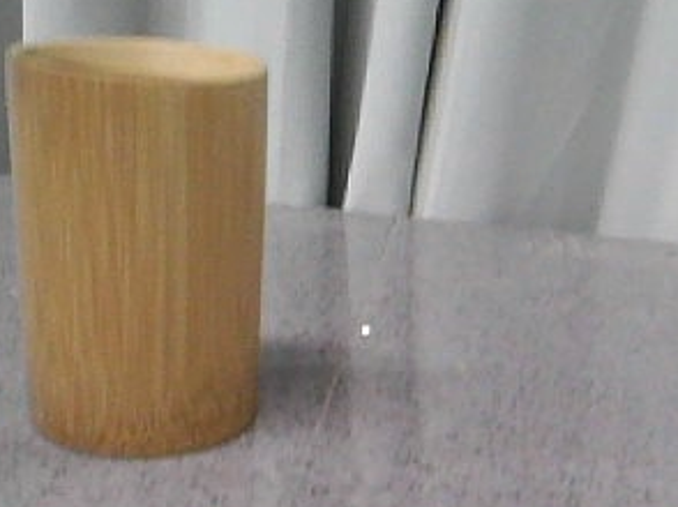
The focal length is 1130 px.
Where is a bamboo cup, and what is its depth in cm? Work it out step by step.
Pixel: (137, 132)
Edge pixels: (19, 246), (261, 246)
Apparent size = 261 - 19 = 242 px
True size ~ 7.7 cm
Distance from the camera = focal length * true size / apparent size = 1130 * 7.7 / 242 = 36.0 cm
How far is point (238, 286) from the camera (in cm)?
38.1
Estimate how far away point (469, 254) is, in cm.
63.7
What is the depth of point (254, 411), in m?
0.41
